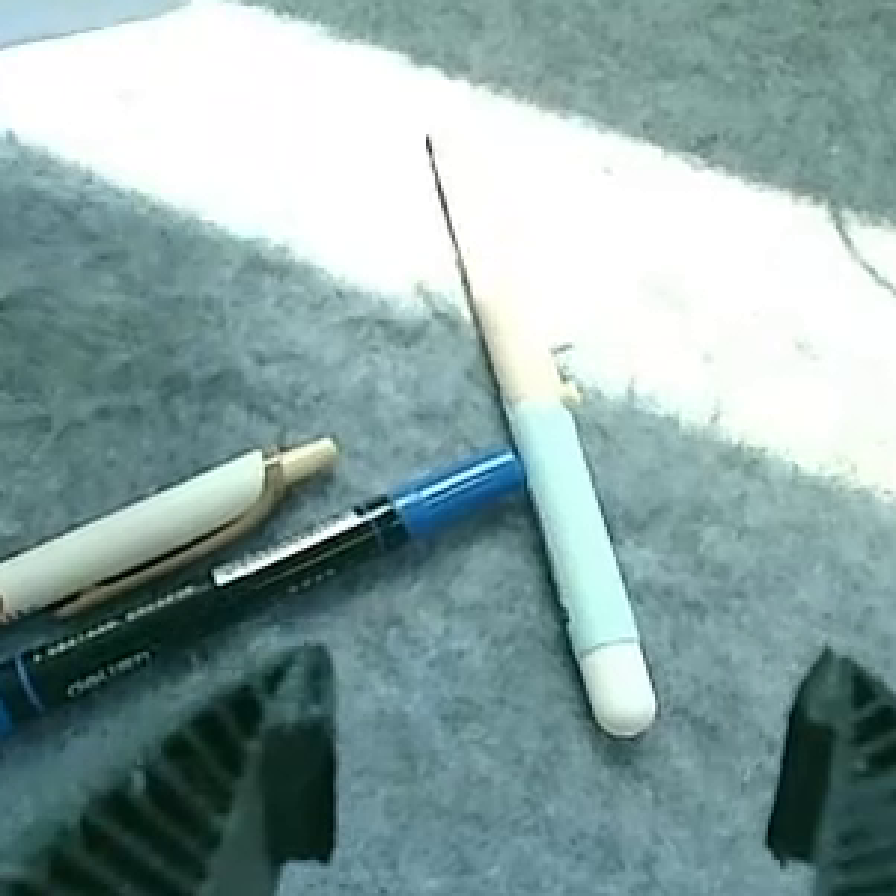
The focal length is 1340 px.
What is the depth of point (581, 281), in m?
0.28
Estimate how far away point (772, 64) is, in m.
0.31
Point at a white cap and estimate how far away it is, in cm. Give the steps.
Position in the image: (620, 692)
Edges: (608, 648), (633, 736)
Size in the image = sqrt((633 - 608)^2 + (736 - 648)^2) = 91 px
True size: about 1.6 cm
Depth = focal length * true size / size in the image = 1340 * 1.6 / 91 = 23.6 cm
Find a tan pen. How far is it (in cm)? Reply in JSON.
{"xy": [138, 543], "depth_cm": 24.0}
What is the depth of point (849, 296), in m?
0.28
